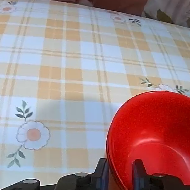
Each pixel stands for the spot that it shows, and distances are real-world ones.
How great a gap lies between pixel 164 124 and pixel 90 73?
0.383 feet

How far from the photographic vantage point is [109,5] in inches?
19.75

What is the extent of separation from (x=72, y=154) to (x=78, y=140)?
0.64 inches

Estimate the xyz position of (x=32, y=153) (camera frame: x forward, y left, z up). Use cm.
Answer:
(20.2, 5.6, -5.2)

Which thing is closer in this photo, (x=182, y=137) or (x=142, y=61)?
(x=182, y=137)

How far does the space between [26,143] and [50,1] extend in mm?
287

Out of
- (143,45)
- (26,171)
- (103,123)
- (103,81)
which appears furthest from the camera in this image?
(143,45)

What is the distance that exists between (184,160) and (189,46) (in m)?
0.256

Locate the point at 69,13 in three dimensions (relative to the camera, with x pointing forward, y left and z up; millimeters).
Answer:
(368, 43, 132)

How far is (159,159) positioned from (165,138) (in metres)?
0.022

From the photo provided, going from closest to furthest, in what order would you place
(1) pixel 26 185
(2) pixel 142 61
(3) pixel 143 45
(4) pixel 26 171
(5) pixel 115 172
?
(1) pixel 26 185 < (5) pixel 115 172 < (4) pixel 26 171 < (2) pixel 142 61 < (3) pixel 143 45

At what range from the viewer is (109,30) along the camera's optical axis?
35.9cm

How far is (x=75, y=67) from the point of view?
286mm

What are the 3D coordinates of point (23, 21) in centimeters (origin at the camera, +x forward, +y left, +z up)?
(32.7, 10.7, 10.8)

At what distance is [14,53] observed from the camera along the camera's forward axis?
27.9 cm

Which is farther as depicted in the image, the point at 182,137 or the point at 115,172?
the point at 182,137

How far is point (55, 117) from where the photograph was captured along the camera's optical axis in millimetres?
233

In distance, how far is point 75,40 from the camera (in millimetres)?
322

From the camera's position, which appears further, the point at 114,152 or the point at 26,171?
the point at 26,171

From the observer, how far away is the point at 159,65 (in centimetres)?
32.9

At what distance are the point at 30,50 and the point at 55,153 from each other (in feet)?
0.473

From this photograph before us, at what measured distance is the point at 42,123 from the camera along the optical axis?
0.738ft

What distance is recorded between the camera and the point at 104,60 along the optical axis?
1.008 ft
